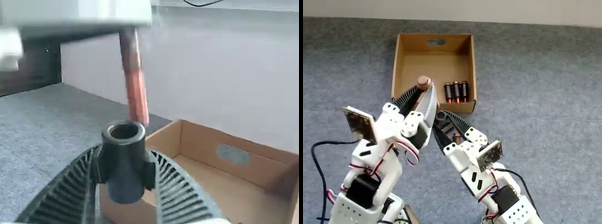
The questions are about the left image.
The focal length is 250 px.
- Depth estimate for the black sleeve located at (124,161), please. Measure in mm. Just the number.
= 107
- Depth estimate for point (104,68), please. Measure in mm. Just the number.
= 637
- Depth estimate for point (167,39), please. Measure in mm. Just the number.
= 513
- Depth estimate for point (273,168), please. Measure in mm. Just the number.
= 347
